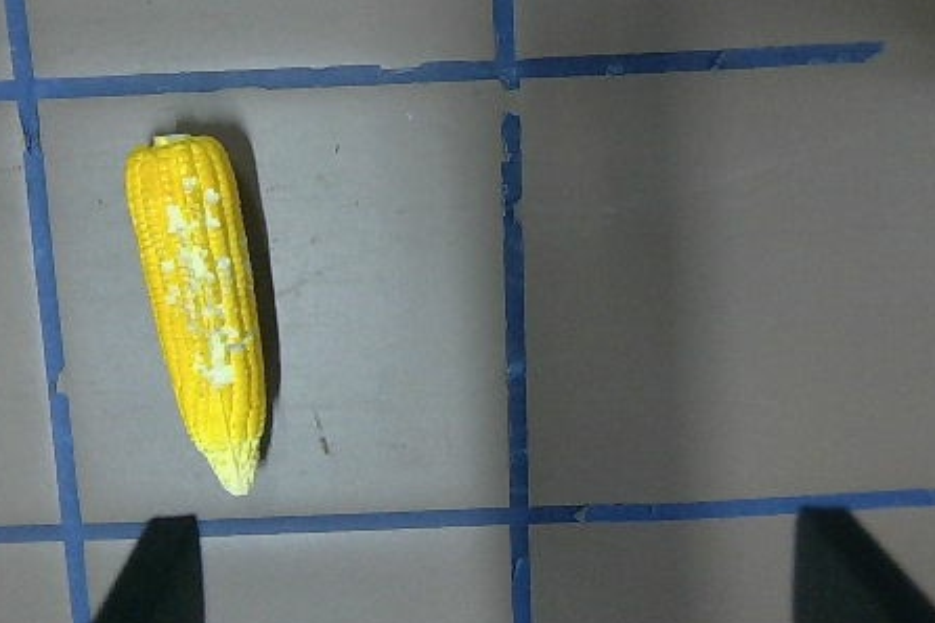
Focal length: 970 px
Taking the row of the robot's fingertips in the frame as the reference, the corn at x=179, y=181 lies above it.
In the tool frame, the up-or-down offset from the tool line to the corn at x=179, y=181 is 28 mm up.
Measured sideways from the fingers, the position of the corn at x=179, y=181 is 123 mm left.
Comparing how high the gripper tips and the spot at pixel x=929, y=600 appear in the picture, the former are higher.
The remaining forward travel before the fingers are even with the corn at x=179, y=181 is 300 mm.
